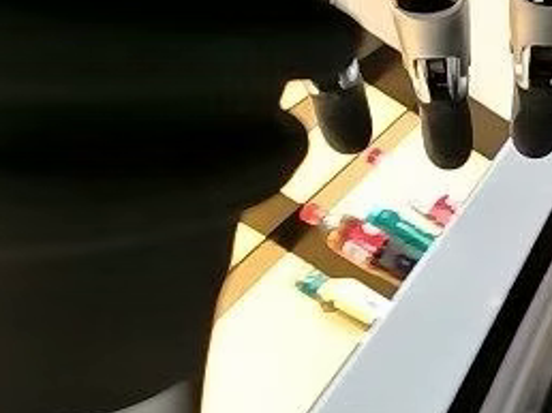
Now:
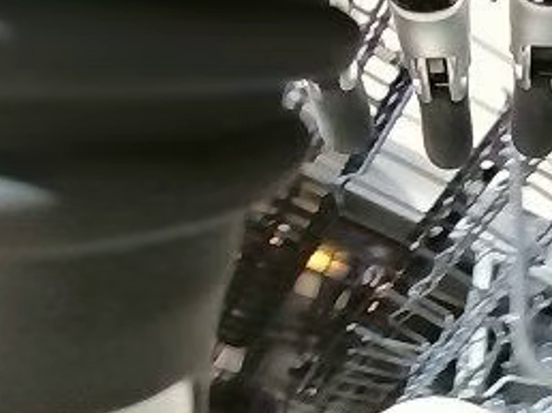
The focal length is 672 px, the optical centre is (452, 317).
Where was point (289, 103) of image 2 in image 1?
on the gripper
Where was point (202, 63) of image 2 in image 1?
on the gripper
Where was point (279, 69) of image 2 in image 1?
on the gripper
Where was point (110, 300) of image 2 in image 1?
on the gripper
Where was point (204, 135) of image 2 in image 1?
on the gripper
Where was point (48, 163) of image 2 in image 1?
on the gripper
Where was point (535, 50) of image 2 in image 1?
on the gripper
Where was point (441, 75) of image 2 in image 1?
on the gripper
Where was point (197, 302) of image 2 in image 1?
on the gripper
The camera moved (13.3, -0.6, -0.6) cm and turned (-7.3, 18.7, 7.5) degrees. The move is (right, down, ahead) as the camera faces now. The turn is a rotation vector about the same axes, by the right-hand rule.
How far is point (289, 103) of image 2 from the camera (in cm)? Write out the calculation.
In image 1: it moves with the camera, so can't triangulate
Depth ≈ 6.4 cm
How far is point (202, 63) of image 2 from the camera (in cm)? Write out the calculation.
In image 1: it moves with the camera, so can't triangulate
Depth ≈ 5.2 cm
